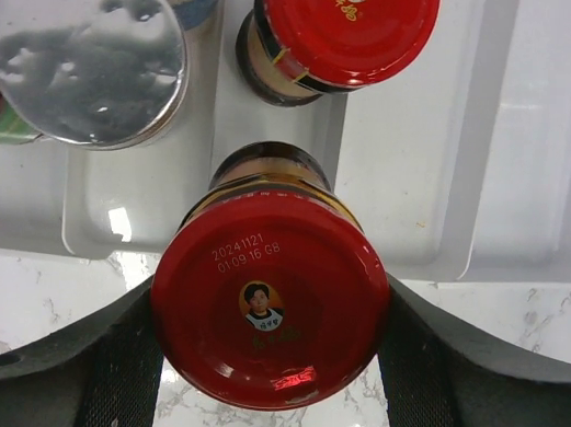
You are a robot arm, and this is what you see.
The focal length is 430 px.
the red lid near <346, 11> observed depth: 15.4 centimetres
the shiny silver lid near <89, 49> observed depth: 12.6 centimetres
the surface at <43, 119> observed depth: 12.7 centimetres
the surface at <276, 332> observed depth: 11.6 centimetres
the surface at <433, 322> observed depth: 9.3 centimetres
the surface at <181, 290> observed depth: 11.2 centimetres
